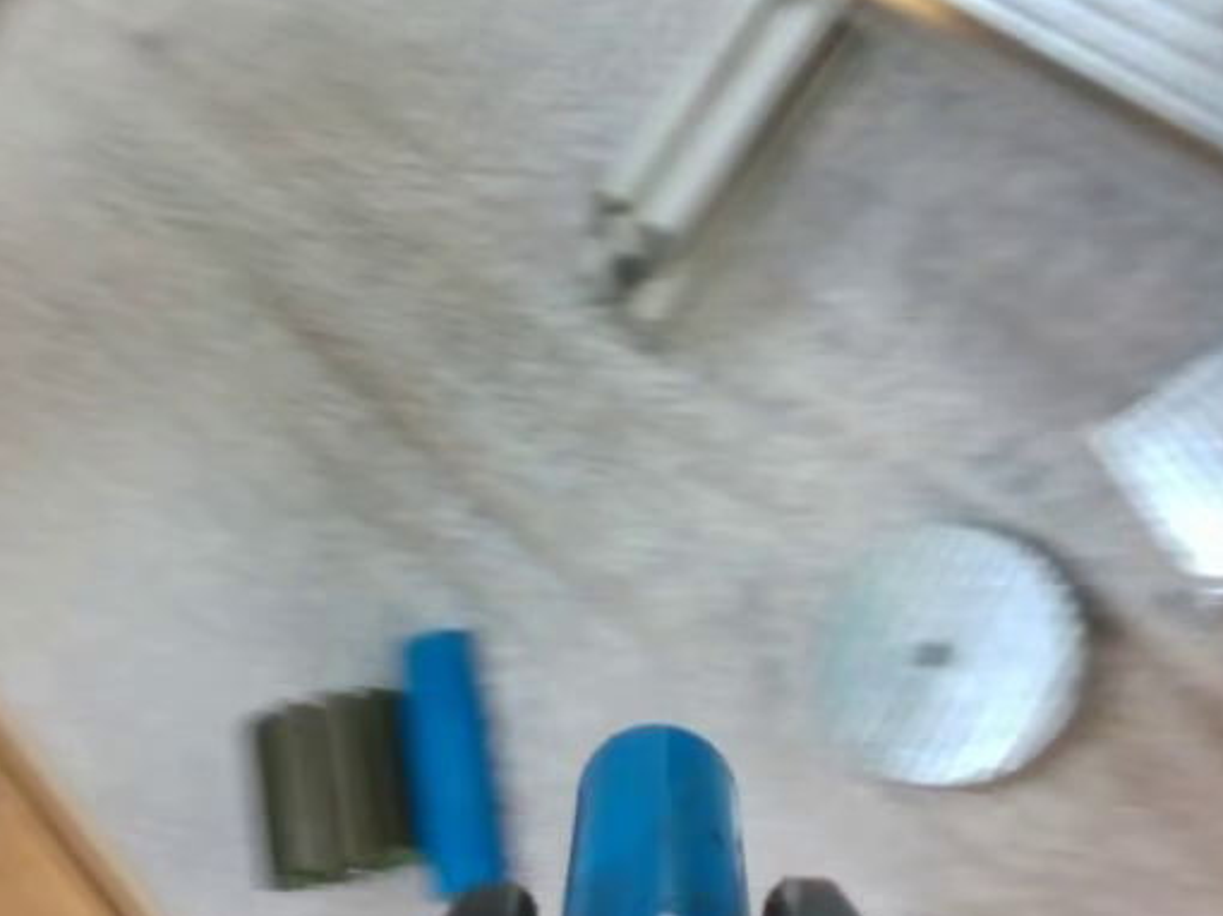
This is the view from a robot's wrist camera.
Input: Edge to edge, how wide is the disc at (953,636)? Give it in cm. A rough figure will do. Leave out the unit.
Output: 5
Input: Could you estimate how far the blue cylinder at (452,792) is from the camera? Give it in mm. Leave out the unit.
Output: 344
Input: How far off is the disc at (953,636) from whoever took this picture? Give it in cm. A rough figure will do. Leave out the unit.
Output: 27
